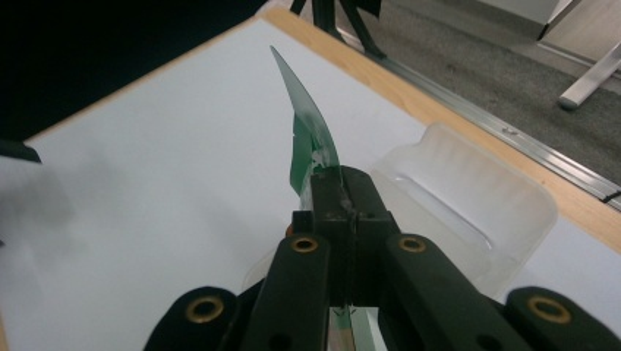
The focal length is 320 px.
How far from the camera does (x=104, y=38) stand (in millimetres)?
985

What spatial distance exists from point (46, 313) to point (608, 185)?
1.41 m

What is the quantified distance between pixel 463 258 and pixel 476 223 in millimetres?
39

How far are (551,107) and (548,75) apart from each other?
6.92 inches

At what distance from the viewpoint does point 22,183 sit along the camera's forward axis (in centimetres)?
42.1

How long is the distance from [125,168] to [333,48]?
0.36 m

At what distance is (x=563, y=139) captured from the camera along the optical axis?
111.5cm

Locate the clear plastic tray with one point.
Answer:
[469, 193]

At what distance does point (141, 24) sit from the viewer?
103.6cm

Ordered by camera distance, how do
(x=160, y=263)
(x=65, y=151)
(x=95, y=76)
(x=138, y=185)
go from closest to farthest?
(x=160, y=263)
(x=138, y=185)
(x=65, y=151)
(x=95, y=76)

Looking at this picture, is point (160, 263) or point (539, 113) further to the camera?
point (539, 113)

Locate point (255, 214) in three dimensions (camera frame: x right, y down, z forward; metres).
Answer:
(-0.062, 0.045, 0.363)

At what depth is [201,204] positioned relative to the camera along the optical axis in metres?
0.38

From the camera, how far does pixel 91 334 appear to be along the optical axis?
311 mm

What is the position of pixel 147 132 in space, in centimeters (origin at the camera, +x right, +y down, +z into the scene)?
(-22.9, -6.0, 44.6)

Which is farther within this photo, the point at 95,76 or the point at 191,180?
the point at 95,76

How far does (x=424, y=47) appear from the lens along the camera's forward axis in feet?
4.68

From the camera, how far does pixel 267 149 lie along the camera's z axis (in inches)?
16.13
